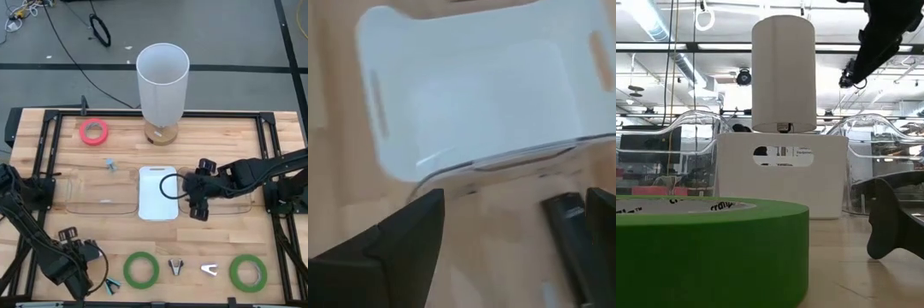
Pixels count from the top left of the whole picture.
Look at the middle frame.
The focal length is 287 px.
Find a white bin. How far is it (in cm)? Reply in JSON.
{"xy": [484, 95], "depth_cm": 29.0}
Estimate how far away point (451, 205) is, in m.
0.273
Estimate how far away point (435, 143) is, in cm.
27.8
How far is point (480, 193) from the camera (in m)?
0.277
